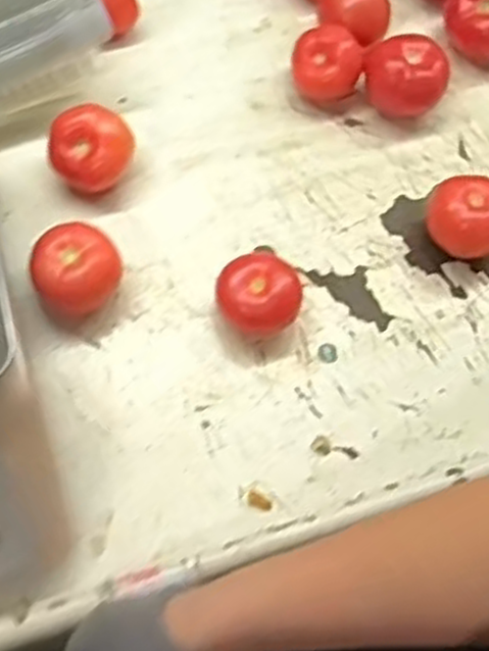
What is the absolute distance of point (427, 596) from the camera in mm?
398

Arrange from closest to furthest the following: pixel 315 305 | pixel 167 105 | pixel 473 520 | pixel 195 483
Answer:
pixel 473 520 → pixel 195 483 → pixel 315 305 → pixel 167 105

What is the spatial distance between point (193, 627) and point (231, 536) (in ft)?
0.46

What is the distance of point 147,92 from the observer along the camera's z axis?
740mm

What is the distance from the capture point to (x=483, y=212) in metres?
0.64

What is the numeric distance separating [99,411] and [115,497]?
67 mm

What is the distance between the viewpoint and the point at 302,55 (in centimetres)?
71.9

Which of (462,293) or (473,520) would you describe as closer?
(473,520)

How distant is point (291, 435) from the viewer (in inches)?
24.32

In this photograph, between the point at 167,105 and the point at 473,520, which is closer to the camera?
the point at 473,520

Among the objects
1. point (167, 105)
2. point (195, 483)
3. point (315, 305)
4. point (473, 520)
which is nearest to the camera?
point (473, 520)

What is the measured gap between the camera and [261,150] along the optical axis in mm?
723

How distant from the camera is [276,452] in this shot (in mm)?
611

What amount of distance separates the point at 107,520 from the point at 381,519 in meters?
0.24

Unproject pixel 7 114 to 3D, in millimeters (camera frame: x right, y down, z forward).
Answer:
(-221, -196, 697)

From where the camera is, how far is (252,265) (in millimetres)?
615

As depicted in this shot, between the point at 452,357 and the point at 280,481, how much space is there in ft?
0.58

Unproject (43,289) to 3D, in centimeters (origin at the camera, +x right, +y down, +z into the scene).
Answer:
(-15.8, -2.8, 60.4)

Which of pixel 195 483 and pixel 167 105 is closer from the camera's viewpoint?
pixel 195 483

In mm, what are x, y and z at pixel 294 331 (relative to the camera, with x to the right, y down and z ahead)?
(41, 4, 650)

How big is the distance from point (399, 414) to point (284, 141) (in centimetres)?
27.5

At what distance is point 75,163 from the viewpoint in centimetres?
65.4

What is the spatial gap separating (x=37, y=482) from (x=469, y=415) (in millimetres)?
331
